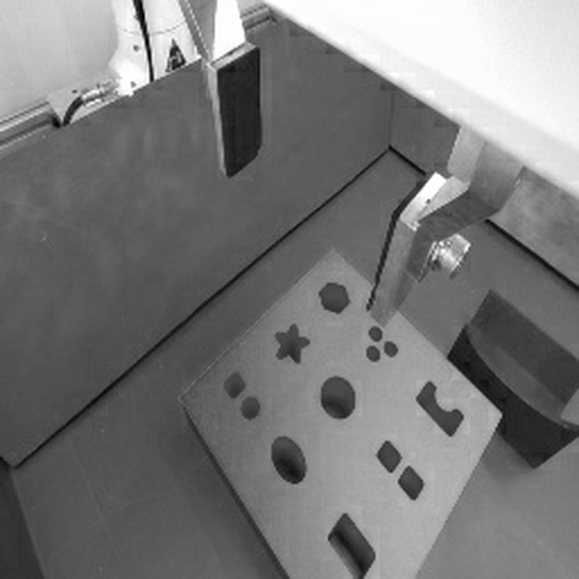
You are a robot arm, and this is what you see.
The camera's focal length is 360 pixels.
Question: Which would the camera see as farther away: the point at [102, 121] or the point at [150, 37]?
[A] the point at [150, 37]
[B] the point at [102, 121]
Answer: A

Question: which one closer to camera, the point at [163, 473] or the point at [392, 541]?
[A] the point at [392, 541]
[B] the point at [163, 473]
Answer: A

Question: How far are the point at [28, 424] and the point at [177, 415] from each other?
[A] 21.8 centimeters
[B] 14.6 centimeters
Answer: B

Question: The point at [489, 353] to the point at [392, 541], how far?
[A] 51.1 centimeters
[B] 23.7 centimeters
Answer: B

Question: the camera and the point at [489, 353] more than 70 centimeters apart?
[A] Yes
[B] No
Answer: B

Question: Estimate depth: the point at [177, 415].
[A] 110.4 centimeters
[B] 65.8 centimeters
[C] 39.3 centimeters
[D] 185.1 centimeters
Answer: C

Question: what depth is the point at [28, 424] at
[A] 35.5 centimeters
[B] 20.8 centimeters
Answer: A

